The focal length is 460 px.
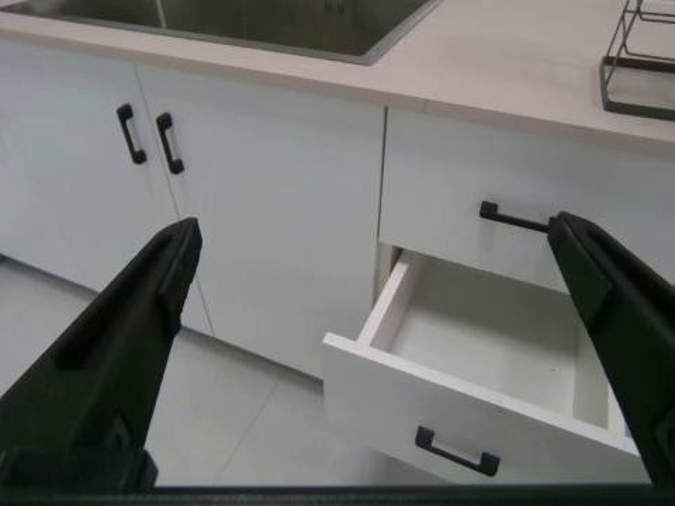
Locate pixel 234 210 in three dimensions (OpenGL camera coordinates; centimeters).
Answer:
(-16.9, 6.9, -76.0)

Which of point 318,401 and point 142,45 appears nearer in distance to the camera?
point 142,45

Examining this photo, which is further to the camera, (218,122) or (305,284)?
(305,284)

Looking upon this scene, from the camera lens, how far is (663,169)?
18.11 inches

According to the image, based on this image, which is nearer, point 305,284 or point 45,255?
point 305,284

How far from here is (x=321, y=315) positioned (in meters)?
0.836

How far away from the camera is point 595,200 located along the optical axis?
507 millimetres

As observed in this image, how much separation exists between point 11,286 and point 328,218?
3.525 feet

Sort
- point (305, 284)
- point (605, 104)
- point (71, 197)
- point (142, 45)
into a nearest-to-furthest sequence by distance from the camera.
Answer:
1. point (605, 104)
2. point (142, 45)
3. point (305, 284)
4. point (71, 197)

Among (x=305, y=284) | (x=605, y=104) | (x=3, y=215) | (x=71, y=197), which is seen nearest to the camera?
(x=605, y=104)

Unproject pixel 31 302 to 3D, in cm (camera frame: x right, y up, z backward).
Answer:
(-81.5, -13.4, -123.4)

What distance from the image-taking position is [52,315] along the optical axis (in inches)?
47.36

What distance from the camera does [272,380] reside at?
3.483 feet

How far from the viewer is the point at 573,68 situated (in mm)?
578

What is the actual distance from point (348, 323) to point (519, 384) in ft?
0.977

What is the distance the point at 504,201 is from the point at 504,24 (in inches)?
14.48

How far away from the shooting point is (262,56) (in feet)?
1.981

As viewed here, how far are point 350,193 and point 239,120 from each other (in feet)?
0.604

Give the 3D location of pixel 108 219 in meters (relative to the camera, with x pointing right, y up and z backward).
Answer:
(-0.458, 0.065, -0.931)

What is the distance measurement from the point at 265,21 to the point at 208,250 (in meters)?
0.507

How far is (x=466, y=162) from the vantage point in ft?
1.781

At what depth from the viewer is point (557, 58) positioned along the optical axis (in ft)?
1.997

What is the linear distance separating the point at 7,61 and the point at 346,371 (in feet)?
2.465
